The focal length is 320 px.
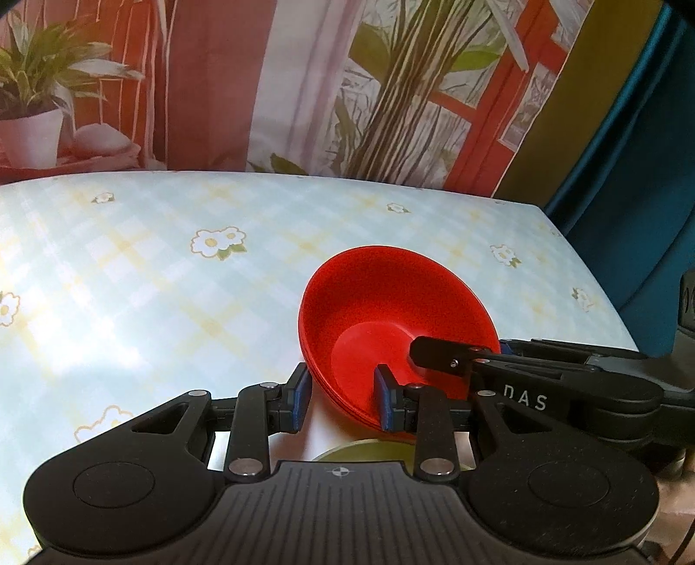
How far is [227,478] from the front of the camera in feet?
0.187

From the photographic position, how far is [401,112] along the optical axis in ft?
1.195

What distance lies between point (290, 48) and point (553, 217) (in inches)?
24.73

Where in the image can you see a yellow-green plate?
(370, 449)

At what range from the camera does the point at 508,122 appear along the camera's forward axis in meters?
0.385

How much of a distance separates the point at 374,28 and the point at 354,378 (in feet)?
1.170

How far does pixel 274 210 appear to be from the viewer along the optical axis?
0.293 m

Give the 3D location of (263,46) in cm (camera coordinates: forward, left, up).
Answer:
(27.3, 8.5, 27.0)

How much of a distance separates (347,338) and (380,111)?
0.304 meters

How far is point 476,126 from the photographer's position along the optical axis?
0.386 meters

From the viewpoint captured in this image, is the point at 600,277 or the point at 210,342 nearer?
the point at 210,342

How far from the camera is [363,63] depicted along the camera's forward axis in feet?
1.009

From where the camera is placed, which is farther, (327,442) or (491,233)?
(491,233)

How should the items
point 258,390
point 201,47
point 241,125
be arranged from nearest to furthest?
1. point 258,390
2. point 201,47
3. point 241,125

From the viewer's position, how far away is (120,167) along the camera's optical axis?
1.107 feet

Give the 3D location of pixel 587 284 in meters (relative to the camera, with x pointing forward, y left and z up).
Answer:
(0.379, -0.365, 0.014)

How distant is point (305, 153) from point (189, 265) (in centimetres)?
24.7

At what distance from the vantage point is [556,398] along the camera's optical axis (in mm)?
105
